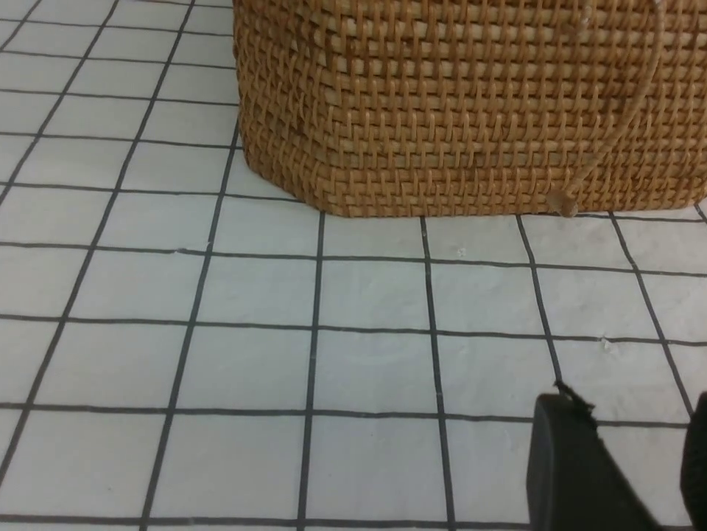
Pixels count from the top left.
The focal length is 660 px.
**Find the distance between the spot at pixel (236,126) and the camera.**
37.3 centimetres

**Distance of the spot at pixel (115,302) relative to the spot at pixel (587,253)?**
21.4 centimetres

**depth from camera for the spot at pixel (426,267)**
30.2 centimetres

